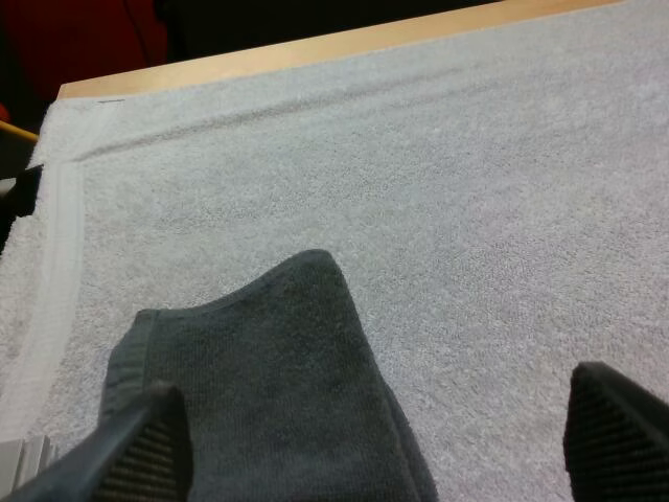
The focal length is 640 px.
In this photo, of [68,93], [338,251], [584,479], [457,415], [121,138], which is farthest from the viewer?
[68,93]

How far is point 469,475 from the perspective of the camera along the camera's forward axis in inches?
12.55

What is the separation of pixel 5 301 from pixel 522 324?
13.73 inches

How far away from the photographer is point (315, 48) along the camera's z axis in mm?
653

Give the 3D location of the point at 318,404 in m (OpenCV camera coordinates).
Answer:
(-0.015, 0.070, 0.312)

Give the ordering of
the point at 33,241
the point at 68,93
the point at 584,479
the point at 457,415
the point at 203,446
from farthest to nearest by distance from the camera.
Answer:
the point at 68,93 → the point at 33,241 → the point at 457,415 → the point at 203,446 → the point at 584,479

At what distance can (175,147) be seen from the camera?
21.88 inches

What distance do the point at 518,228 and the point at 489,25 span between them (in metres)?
0.294

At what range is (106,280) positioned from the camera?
450 mm

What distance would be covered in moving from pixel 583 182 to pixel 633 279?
97 mm

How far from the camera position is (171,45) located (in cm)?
113.2

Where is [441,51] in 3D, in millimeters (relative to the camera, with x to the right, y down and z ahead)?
(89, -201, 613)

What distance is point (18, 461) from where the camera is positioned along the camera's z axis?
341mm

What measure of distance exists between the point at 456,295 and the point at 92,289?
250mm

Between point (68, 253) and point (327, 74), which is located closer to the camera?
point (68, 253)

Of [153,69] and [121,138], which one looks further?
[153,69]

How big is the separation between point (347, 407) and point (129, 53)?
1030mm

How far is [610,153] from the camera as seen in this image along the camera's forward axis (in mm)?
478

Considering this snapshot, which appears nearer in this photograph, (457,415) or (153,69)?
(457,415)

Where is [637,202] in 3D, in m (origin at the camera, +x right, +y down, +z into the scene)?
(0.198, -0.041, 0.439)

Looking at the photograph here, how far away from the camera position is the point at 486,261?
1.372 ft

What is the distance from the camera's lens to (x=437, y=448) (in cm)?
33.1

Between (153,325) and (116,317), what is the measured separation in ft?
0.252
